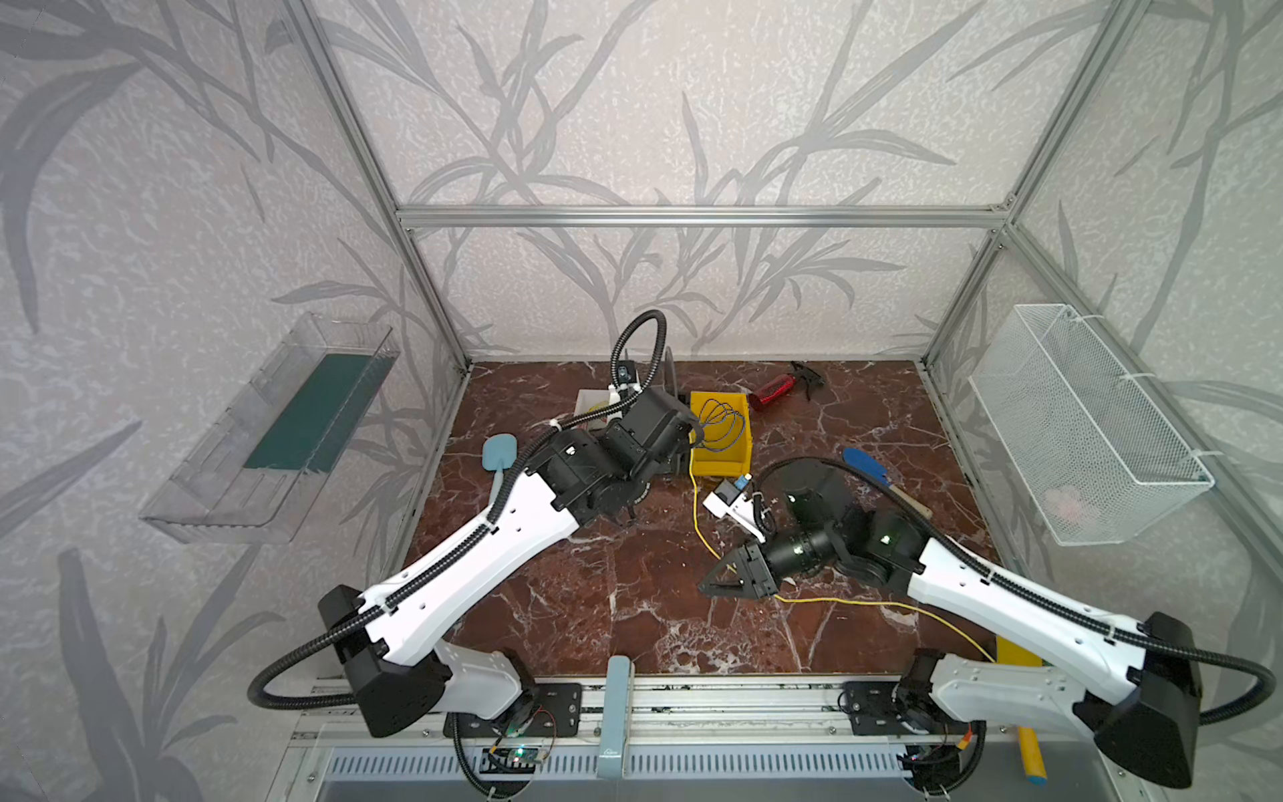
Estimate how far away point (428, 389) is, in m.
1.135
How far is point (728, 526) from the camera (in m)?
0.951
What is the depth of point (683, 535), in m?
0.946
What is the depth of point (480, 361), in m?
1.263
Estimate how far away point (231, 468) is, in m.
0.635
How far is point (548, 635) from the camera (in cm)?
82.9
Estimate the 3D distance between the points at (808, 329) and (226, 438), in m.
1.109
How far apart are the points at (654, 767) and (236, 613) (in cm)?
60.2
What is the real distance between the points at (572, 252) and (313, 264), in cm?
45.9
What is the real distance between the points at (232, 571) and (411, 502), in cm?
40.2
